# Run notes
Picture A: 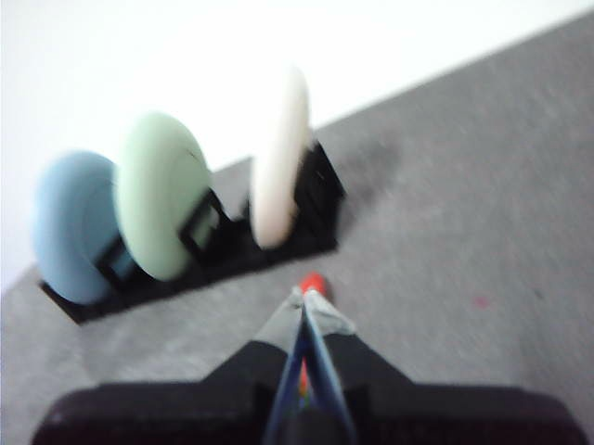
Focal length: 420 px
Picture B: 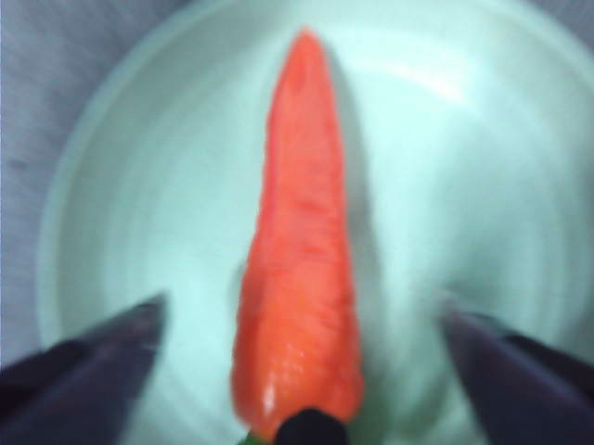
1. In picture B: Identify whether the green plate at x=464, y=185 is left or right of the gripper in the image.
right
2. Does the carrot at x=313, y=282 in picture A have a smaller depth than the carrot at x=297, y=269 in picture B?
No.
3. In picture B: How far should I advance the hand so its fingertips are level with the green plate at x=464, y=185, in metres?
0.030
